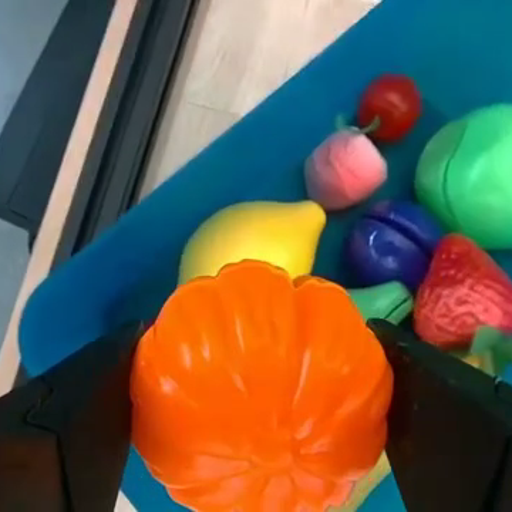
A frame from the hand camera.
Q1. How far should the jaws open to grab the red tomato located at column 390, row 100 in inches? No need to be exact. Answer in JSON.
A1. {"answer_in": 1}

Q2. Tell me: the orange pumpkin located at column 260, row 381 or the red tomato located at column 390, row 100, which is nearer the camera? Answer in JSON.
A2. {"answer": "orange pumpkin"}

